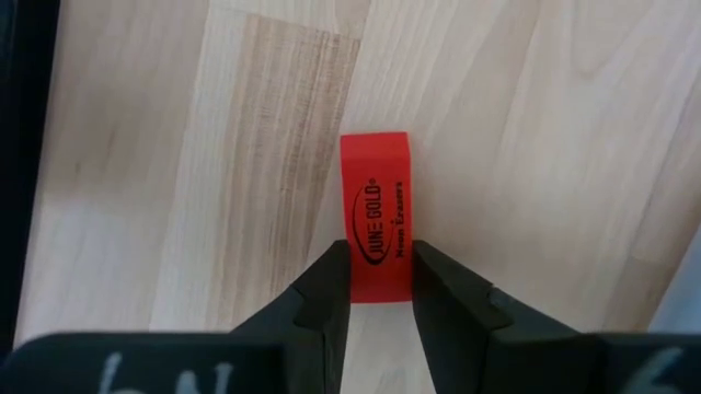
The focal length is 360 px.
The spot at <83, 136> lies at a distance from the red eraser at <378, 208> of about 9.6cm.
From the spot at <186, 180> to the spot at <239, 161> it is 1.8cm.
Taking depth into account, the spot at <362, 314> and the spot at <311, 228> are 3.2cm apart.
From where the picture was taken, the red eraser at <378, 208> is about 10.1cm away.
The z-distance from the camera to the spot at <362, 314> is 11.5cm.
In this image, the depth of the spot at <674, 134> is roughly 10.1cm.
